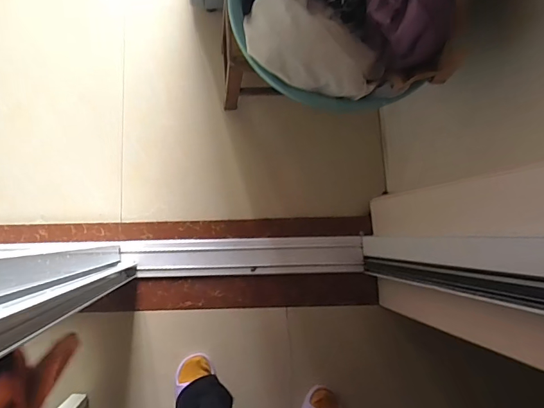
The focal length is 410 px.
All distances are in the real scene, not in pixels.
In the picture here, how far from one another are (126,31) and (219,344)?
910 mm

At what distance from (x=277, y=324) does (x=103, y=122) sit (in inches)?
27.87

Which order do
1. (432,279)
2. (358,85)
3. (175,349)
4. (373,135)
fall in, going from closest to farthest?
(358,85) → (432,279) → (175,349) → (373,135)

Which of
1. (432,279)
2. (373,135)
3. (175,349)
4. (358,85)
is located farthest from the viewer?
(373,135)

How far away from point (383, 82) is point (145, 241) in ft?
2.206

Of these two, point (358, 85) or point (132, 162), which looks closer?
point (358, 85)

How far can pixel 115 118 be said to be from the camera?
3.479 ft

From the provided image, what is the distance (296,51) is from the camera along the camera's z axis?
2.115 feet

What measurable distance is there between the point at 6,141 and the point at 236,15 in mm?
736

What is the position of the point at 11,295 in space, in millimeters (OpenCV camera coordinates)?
(-285, 101, 419)

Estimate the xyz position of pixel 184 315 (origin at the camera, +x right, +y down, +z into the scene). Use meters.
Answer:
(-0.225, 0.279, 1.033)

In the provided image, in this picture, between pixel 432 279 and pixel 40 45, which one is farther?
pixel 40 45

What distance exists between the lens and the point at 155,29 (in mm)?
1116

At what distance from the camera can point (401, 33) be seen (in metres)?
0.629

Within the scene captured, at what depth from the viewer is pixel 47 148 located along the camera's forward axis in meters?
1.013

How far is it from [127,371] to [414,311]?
26.48 inches

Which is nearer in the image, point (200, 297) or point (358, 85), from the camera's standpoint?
point (358, 85)

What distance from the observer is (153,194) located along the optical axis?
3.443ft

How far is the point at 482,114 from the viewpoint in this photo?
2.778ft

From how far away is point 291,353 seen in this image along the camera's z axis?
107.1cm

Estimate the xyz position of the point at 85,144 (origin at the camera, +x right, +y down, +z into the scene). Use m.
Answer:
(-0.509, -0.161, 1.038)

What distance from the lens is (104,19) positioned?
1.115 metres

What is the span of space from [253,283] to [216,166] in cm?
31.9
